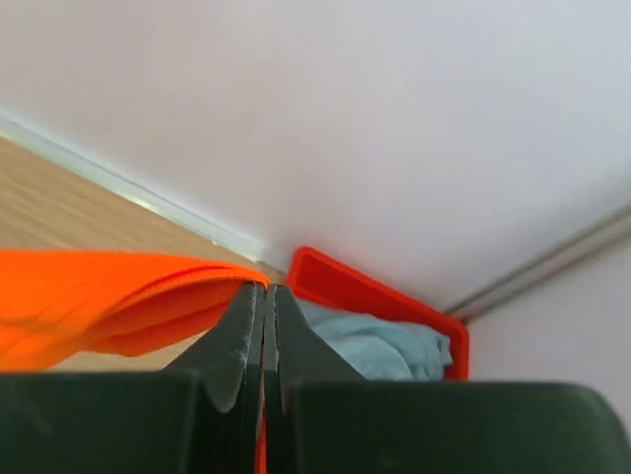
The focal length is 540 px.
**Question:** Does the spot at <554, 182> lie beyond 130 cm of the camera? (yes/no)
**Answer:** No.

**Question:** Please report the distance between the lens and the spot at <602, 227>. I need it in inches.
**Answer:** 25.2 in.

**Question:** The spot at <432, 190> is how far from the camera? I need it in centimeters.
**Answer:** 65.2 cm.

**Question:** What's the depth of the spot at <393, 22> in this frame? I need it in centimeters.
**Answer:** 49.6 cm.

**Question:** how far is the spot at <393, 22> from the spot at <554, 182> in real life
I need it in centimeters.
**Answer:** 25.9 cm.

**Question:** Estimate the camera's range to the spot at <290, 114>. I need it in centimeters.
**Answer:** 60.0 cm.

